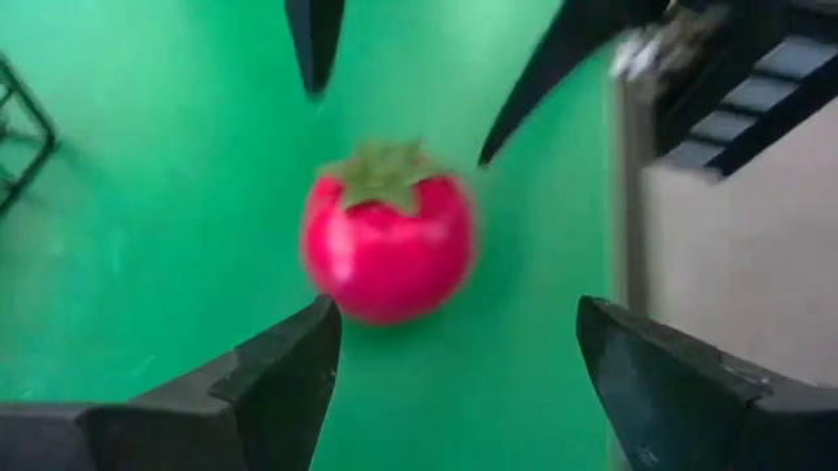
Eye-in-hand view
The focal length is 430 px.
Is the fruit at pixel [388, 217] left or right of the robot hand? left
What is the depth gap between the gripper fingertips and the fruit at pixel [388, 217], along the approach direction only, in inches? 1.6 inches
